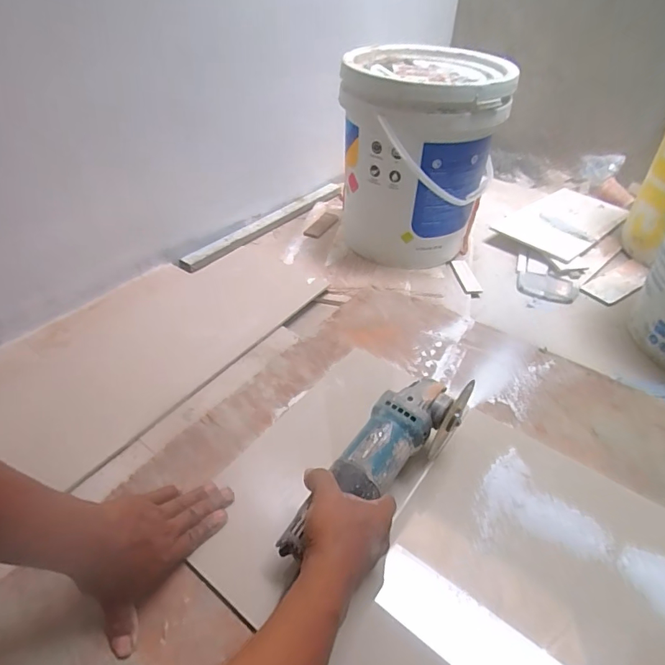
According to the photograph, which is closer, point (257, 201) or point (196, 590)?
point (196, 590)

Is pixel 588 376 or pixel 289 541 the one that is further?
pixel 588 376

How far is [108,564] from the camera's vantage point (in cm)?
38.8

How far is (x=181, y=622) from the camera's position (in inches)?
17.46

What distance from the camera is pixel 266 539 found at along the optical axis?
0.499m

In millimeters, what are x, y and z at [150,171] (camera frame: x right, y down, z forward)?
(-316, -279, 793)

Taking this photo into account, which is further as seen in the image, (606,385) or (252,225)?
(252,225)

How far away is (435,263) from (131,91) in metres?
0.596

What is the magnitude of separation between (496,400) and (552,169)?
965 millimetres

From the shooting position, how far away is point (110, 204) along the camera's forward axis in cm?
76.0

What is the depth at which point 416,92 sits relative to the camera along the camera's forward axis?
2.177 feet

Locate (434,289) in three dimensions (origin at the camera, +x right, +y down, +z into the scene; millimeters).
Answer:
(189, -81, 854)

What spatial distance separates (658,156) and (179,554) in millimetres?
1047

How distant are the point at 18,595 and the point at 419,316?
2.032 feet

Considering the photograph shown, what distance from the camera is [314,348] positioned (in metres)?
0.717

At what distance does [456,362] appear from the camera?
67.9cm

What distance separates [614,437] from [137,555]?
55.5 cm

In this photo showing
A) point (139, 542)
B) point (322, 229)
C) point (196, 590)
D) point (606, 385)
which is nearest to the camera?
point (139, 542)

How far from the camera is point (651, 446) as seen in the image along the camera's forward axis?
0.562m

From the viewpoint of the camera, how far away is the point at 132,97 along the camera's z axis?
68.6cm

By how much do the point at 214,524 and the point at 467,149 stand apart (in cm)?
66.7

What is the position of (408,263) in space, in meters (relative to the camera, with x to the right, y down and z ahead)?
(0.148, -0.134, 0.897)

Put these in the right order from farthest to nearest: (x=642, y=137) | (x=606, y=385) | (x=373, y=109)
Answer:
(x=642, y=137) > (x=373, y=109) > (x=606, y=385)
